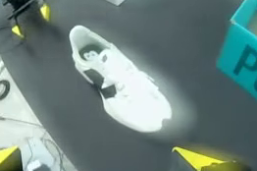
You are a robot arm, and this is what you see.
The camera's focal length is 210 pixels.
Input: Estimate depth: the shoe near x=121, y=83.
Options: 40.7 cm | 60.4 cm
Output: 40.7 cm
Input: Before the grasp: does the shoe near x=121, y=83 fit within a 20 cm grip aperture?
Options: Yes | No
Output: Yes
